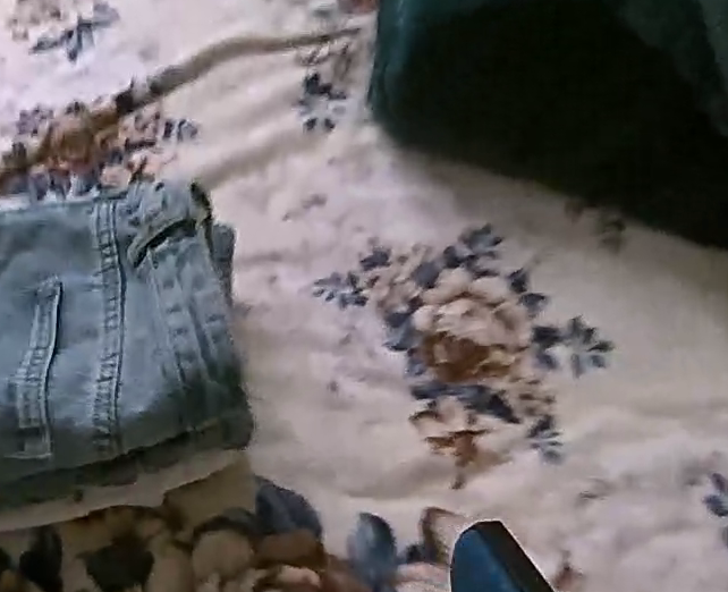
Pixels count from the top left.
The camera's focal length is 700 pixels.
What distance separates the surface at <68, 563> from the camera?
38.7 cm
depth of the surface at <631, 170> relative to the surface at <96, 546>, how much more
21.4 cm
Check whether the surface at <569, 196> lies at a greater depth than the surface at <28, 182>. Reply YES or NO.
YES
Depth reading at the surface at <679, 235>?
64.9 cm
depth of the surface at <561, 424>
51.2 cm
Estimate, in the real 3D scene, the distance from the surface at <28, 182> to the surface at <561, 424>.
48.5 cm
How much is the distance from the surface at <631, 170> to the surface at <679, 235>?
9.3 cm
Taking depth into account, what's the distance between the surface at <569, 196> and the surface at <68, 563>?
53.1 cm
